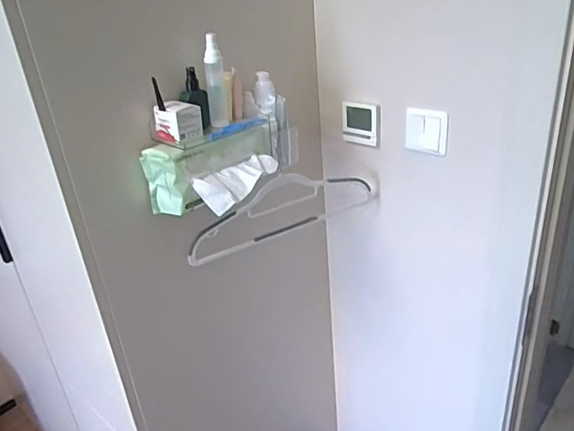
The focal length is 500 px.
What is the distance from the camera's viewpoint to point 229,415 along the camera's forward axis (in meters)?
1.323

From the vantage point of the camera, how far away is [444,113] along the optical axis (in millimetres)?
910

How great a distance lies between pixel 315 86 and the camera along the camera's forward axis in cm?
107.9

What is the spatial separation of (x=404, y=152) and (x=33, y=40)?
67.6cm

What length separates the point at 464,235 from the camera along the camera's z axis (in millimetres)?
1001

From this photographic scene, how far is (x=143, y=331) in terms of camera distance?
1038 mm

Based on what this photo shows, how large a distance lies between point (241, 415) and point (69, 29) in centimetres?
105.9

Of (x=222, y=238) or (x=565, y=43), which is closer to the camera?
(x=565, y=43)

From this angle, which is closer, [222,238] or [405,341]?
[222,238]

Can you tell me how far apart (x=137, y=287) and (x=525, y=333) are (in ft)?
2.554

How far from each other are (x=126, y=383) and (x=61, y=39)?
2.050 feet

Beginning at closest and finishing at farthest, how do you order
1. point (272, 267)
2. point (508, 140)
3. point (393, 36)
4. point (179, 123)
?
point (179, 123)
point (508, 140)
point (393, 36)
point (272, 267)

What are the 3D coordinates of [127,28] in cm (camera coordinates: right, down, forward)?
(-23.8, -27.9, 73.9)

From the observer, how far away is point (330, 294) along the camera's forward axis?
1.359 meters

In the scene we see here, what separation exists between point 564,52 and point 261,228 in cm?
58.1

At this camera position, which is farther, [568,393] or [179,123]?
[568,393]

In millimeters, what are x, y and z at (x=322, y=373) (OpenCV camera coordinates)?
(105, 472, 1483)

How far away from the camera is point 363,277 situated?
1.258 meters

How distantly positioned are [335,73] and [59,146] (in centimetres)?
58.5

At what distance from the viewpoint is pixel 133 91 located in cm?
76.9

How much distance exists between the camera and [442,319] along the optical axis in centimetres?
113.9

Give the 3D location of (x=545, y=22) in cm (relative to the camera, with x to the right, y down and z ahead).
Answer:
(38.2, -28.6, 73.4)

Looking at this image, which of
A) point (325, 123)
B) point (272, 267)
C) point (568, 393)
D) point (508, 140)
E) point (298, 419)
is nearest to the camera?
point (508, 140)
